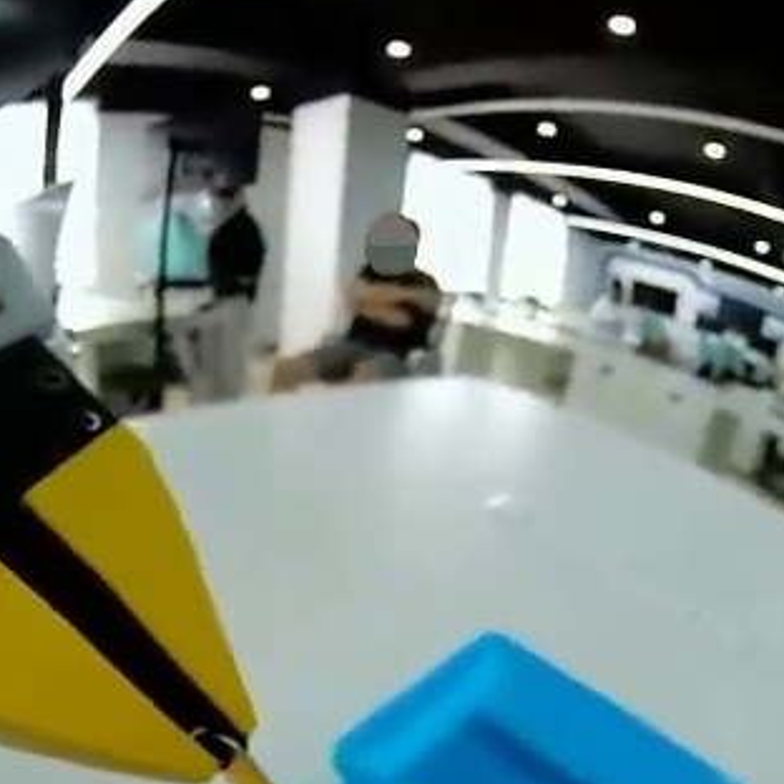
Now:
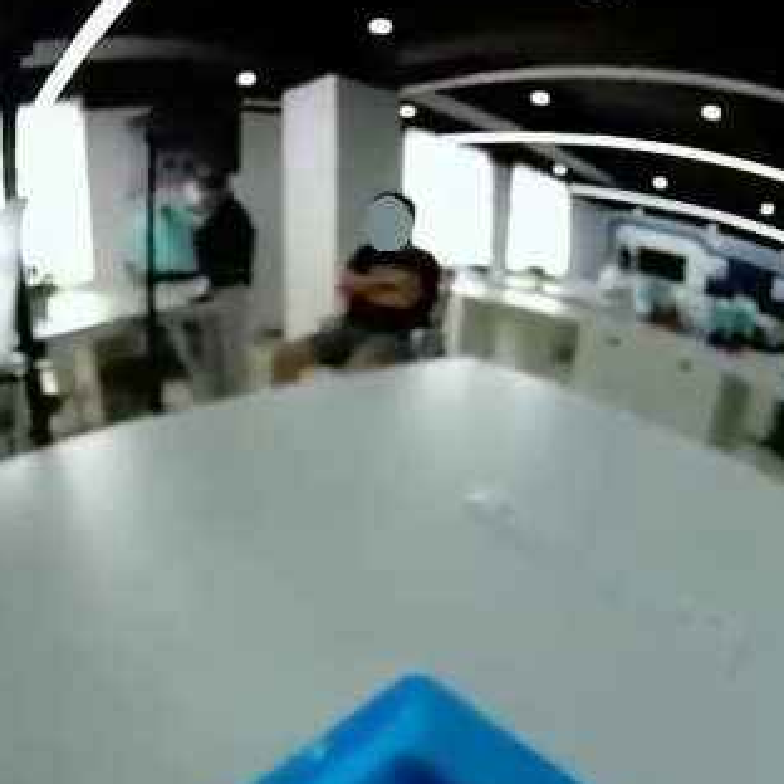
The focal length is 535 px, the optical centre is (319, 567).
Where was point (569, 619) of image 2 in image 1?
[597, 607]
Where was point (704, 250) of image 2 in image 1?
[696, 285]
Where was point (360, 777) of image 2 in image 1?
[440, 731]
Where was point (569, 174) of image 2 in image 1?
[567, 206]
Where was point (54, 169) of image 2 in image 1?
[64, 170]
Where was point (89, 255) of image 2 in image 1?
[93, 259]
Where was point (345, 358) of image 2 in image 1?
[346, 373]
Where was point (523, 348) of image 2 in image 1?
[518, 374]
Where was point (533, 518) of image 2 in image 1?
[555, 521]
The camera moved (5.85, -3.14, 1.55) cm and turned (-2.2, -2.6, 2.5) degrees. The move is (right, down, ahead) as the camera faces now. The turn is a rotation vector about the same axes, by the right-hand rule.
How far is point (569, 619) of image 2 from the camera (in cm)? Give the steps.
In image 1: (597, 607)
Lens distortion: too large to triangulate
Depth by eye ≈ 37.0 cm
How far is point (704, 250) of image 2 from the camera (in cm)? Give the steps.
In image 1: (696, 285)
Lens distortion: too large to triangulate
Depth by eye ≈ 308.2 cm
